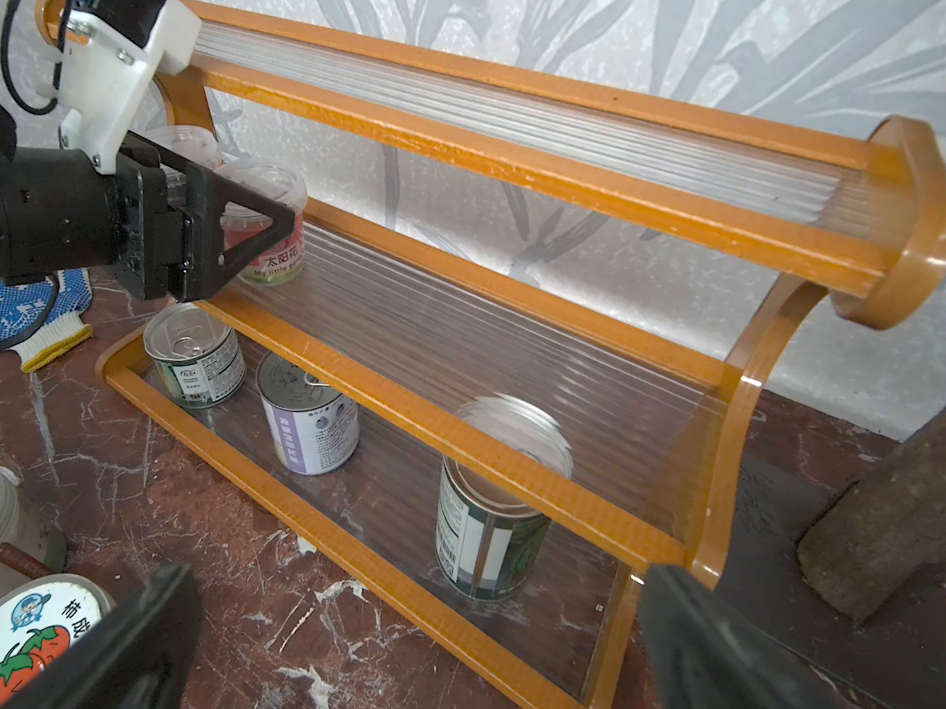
Question: What direction, left or right, puts the gripper in line with the purple-labelled can at 310,412?
Answer: left

